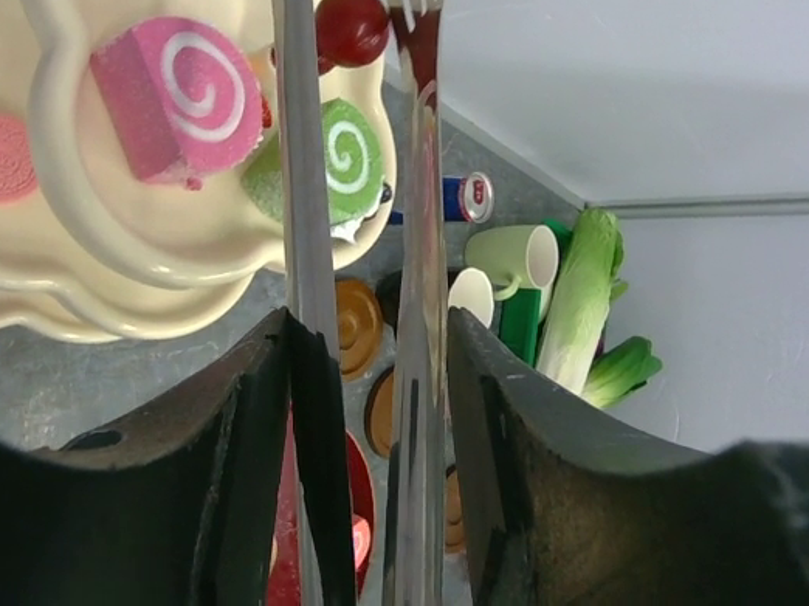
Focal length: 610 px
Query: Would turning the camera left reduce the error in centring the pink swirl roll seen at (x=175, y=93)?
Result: Yes.
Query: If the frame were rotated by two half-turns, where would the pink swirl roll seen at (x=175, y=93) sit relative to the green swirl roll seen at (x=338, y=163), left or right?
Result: Left.
